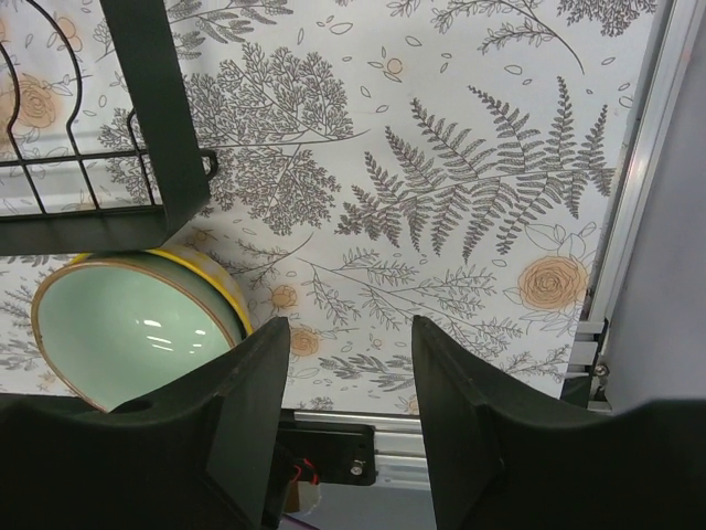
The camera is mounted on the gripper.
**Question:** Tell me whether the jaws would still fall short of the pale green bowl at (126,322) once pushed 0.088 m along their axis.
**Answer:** No

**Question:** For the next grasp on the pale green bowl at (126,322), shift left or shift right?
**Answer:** left

